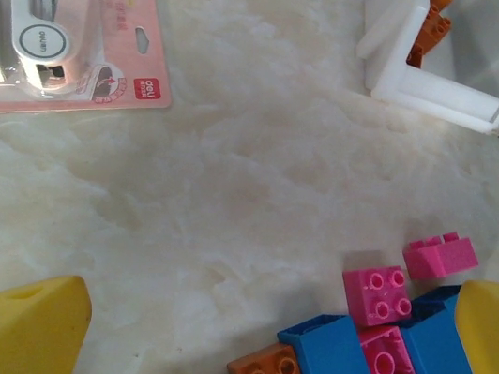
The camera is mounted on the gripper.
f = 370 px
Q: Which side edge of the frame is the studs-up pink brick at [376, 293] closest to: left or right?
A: right
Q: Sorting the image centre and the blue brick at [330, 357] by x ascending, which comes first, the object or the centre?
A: the centre
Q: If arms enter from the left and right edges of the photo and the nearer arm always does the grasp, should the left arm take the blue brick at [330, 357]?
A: no
